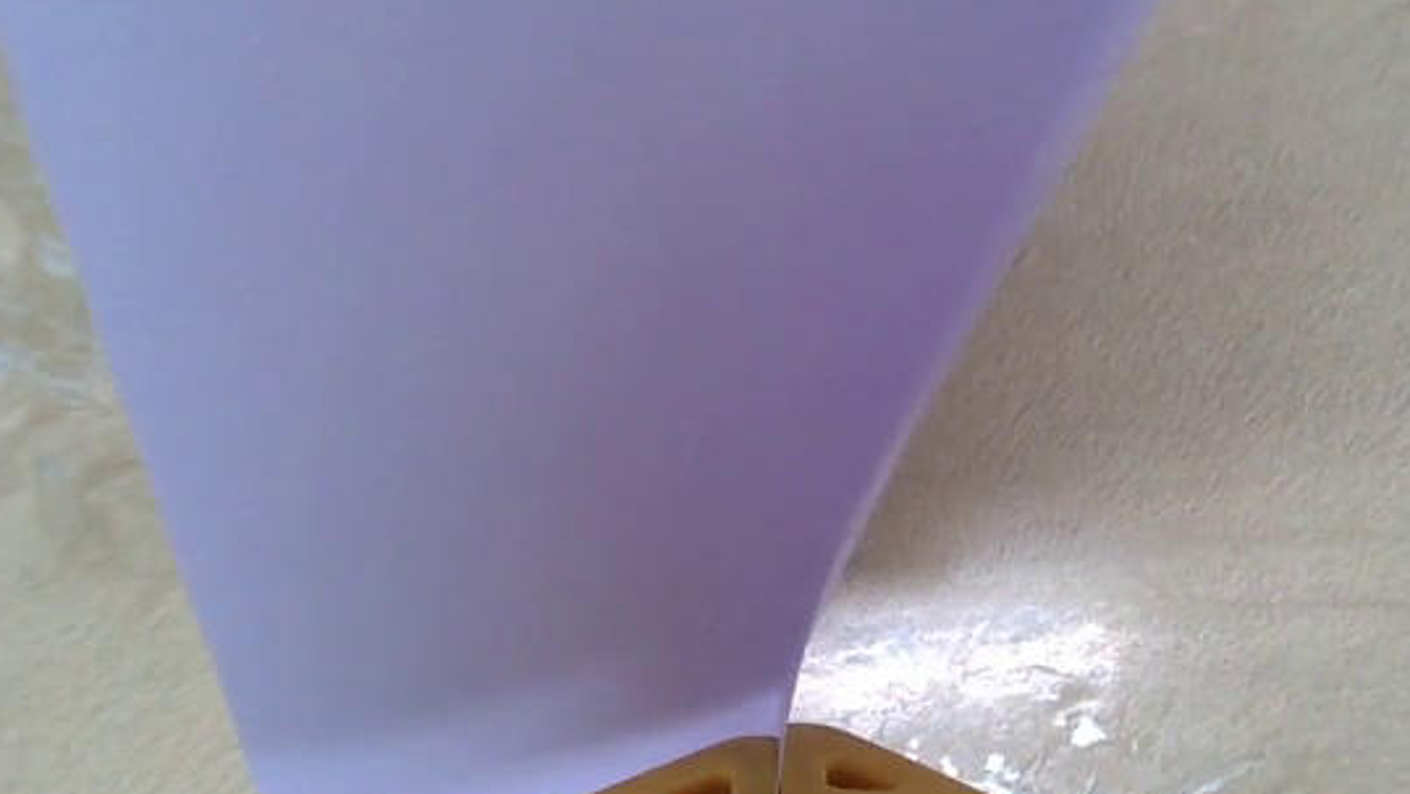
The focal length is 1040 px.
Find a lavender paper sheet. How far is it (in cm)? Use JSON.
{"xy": [535, 294], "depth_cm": 10.6}
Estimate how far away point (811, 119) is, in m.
0.100
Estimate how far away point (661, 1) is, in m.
0.098
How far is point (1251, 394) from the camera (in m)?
0.107
